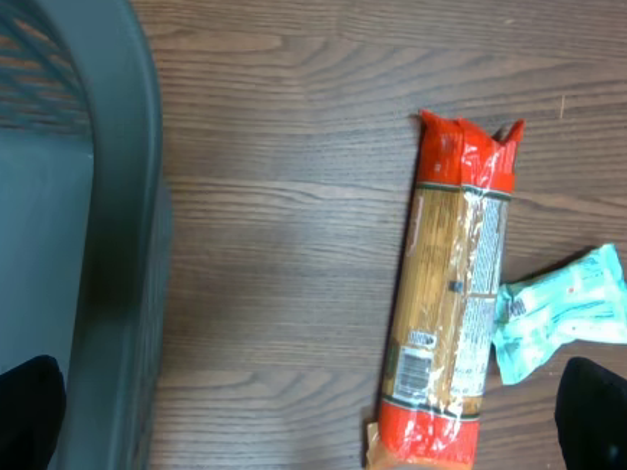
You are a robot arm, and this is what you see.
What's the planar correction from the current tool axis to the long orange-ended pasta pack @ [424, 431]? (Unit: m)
Shift 0.099 meters right and 0.250 meters down.

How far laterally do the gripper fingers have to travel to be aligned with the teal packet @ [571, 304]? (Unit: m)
0.224 meters right or so.

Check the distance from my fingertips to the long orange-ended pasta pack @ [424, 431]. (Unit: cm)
I'd put it at 33.0 centimeters.

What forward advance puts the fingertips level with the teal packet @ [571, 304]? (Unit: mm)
Looks like 246 millimeters.

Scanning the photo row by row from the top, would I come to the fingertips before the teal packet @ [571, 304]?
No.

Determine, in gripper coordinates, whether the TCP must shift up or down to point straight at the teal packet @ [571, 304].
Go down.

